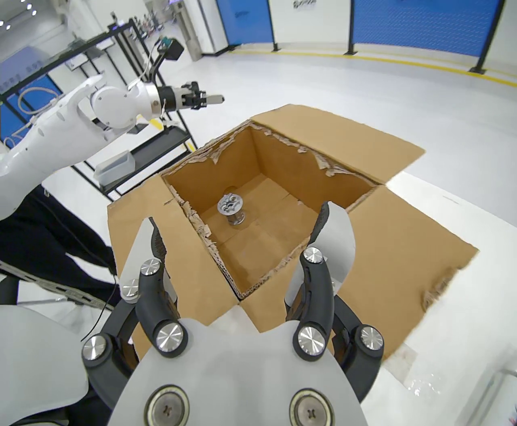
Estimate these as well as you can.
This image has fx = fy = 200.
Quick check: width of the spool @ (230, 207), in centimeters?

5.0

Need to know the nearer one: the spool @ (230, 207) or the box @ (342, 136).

box

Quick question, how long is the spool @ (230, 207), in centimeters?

7.1

